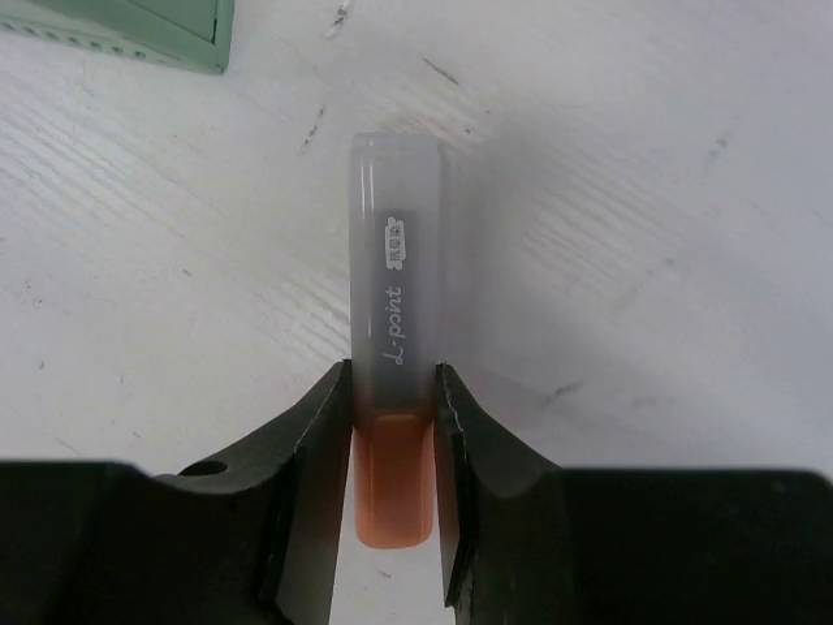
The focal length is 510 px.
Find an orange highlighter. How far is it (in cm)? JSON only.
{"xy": [397, 169], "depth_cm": 12.2}
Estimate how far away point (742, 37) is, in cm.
12.2
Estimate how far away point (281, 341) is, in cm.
15.7
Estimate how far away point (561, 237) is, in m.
0.140
